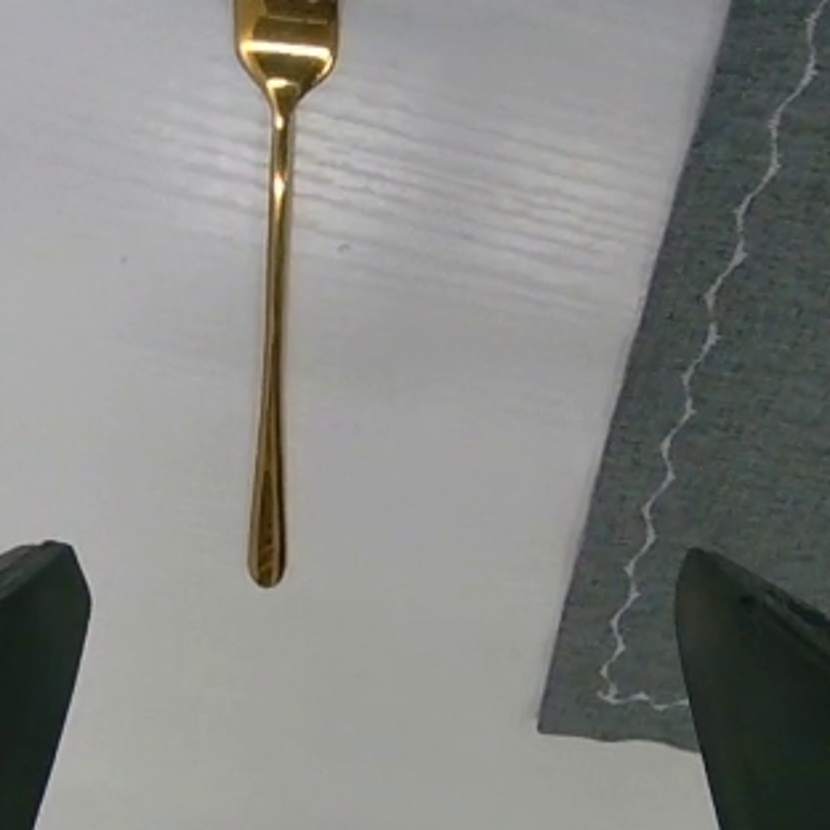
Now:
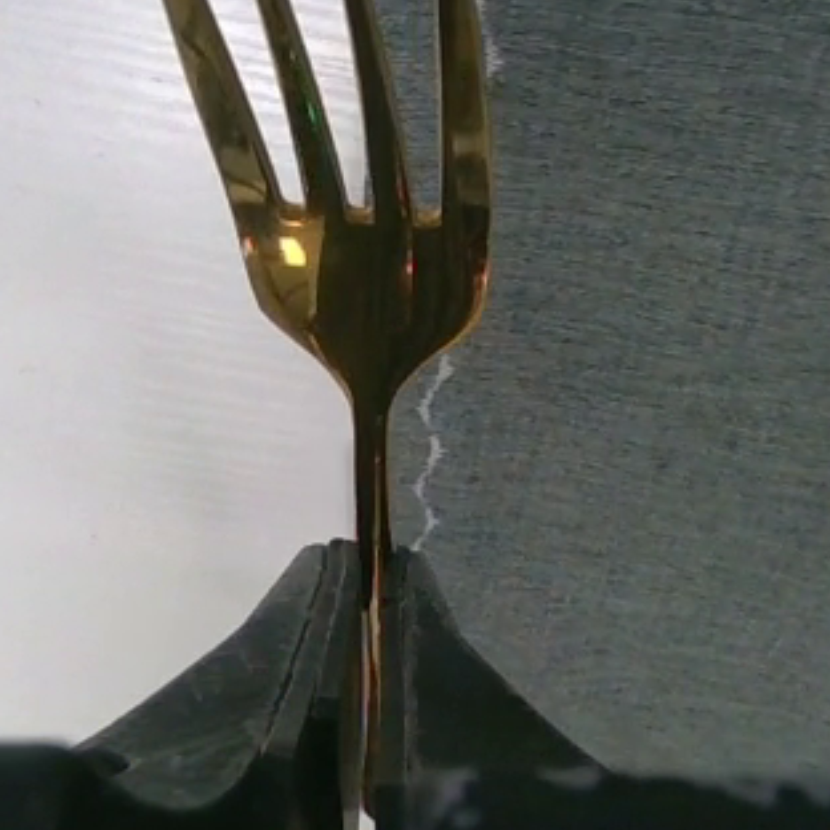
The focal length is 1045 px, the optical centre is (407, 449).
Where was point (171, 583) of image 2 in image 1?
[417, 481]
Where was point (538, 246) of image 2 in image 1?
out of view
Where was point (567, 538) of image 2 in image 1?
[804, 435]
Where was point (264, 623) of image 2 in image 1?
on the gripper
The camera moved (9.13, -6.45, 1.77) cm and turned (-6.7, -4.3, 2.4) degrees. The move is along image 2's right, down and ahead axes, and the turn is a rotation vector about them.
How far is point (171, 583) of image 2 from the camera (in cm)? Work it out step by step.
Same point in image 1: (417, 481)
Lens distortion: small
Corrected for the turn = (417, 481) rotated by (6.7, 4.3, -2.4) degrees = (495, 356)
Disparity in x = 495 − 171 = 324 px
Pixels from centre = 495 − 407 = 88 px
Depth = (focal length × move right − pixels from centre × move ahead) / disparity = (1045 × 9.13 − 88 × 1.77) / 324 = (9540.85 − 155.76) / 324 = 9385.09 / 324 = 29.0 cm
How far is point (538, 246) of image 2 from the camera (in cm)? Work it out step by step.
Same point in image 1: out of view, so can't triangulate
Depth ≈ 20.8 cm
